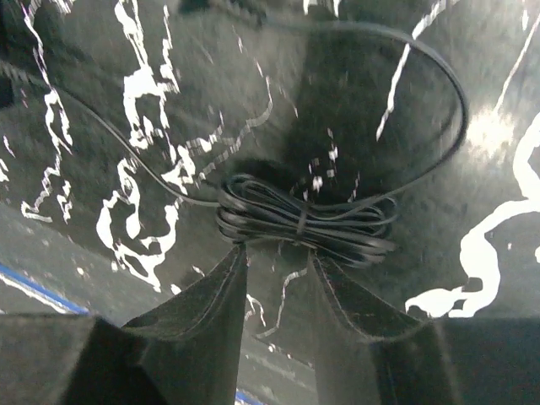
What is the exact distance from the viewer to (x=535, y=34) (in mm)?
89

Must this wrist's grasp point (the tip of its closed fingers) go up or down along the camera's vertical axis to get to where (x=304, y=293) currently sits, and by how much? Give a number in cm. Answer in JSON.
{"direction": "down", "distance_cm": 2.2}

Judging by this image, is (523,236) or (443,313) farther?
(443,313)

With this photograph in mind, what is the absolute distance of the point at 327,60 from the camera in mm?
109

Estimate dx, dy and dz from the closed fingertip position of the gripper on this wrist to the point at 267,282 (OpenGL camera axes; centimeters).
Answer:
(0.2, -1.8, -2.0)

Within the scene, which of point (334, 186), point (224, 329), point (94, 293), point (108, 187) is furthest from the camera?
point (94, 293)

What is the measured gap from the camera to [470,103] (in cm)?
10.2

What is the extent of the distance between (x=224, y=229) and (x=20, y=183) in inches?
4.56

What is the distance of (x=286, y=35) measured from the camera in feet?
0.358

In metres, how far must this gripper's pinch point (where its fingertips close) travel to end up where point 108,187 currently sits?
0.078

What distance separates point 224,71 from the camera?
0.121 metres

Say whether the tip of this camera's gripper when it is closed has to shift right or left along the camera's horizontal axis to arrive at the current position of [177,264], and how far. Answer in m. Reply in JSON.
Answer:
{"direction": "left", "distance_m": 0.043}

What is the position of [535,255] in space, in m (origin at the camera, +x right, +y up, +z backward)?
(0.090, -0.018, -0.120)

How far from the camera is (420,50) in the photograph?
0.099m

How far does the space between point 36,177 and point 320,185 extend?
0.142m

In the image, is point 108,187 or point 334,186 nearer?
point 334,186

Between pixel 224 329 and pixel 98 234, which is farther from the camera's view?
pixel 98 234

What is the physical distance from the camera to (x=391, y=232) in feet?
0.439

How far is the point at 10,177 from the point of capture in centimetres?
19.0

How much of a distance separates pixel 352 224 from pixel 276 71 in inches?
2.31

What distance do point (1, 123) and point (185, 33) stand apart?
110mm

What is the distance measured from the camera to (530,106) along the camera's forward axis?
3.85 inches

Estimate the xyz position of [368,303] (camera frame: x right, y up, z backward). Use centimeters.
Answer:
(2.3, -2.4, -8.6)

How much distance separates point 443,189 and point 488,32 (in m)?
0.047

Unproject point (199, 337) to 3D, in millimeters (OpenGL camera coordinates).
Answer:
(-11, -22, -60)

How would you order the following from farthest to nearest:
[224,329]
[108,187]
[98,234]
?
[98,234]
[108,187]
[224,329]

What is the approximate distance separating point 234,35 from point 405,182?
0.238 ft
